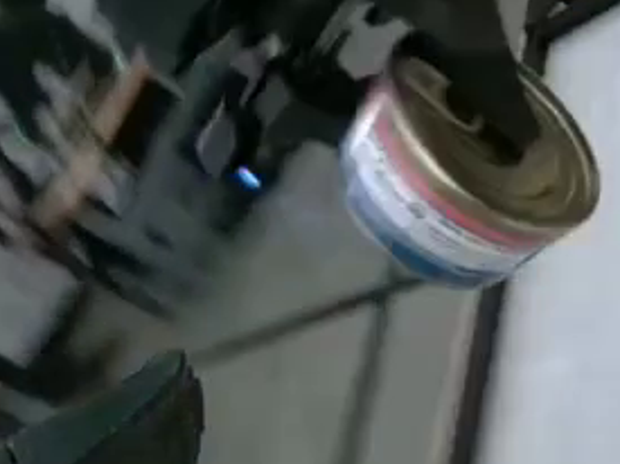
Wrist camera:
1. the depth at pixel (237, 370)?
(a) 1.02 meters
(b) 3.16 meters
(c) 1.80 meters
(b)
2. Please report how much more distance separates the camera from pixel (59, 120) than from pixel (402, 104).
(a) 3.96 meters
(b) 2.57 meters
(a)
3. Camera distance of pixel (190, 190)?
(a) 1.23 meters
(b) 8.00 meters
(c) 2.29 meters
(d) 4.28 meters
(d)
4. Estimate the camera's range to pixel (287, 381).
(a) 1.40 meters
(b) 2.75 meters
(c) 5.40 meters
(b)
5. How far is pixel (237, 370) to pixel (402, 104)?
(a) 2.14 meters
(b) 1.52 meters
(c) 3.02 meters
(c)
